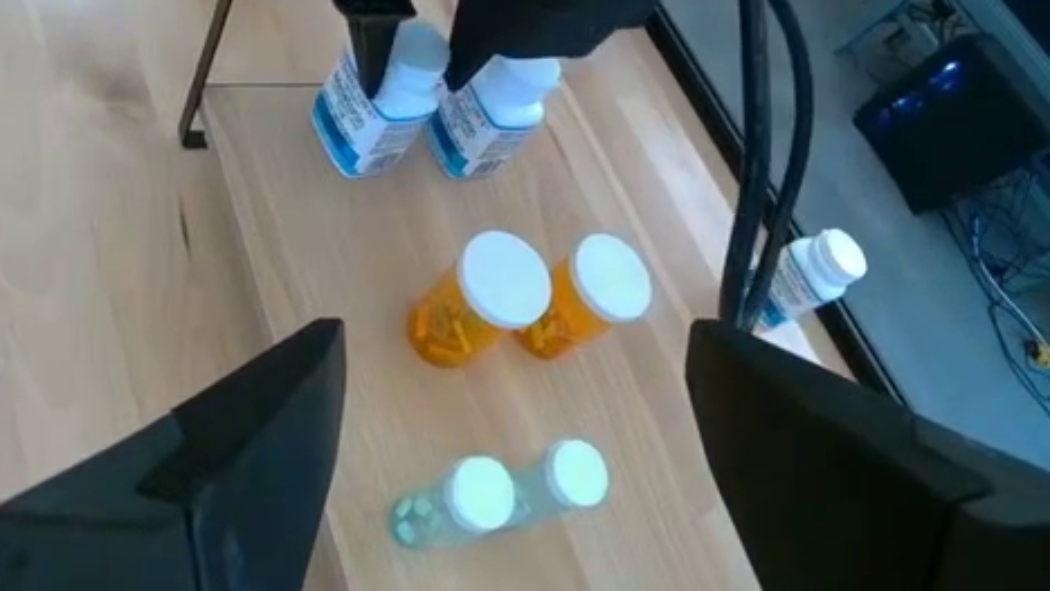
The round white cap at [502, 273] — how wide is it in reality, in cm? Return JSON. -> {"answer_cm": 4.4}
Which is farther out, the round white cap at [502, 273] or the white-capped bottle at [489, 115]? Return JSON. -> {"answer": "white-capped bottle"}
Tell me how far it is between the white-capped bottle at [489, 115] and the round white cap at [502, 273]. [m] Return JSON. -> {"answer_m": 0.103}
